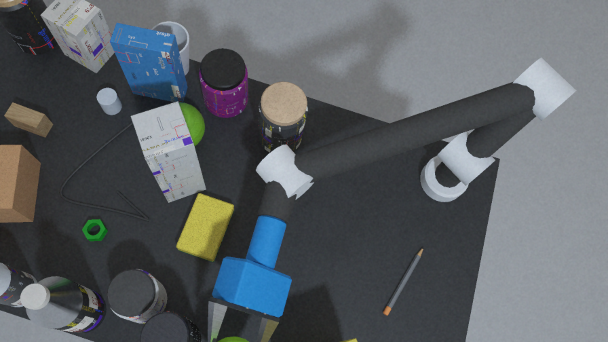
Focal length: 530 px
[request] Depth to the box near [80, 32], please.
[reply] 86.9 cm
[request] Tell me how far into the scene the block near [28, 119] sits, measured from the camera.
[reply] 89.2 cm
[request] Judging from the image, how far is the jar near [281, 116] from the block near [28, 119]?
[reply] 43.3 cm
[request] How far would I have to move to get from the box near [80, 32] to the spot at [170, 148] in a straight line?
[reply] 30.8 cm
[request] Is the distance from the camera to the jar near [281, 116] greater than the distance to the spot at [170, 148]?
[reply] Yes
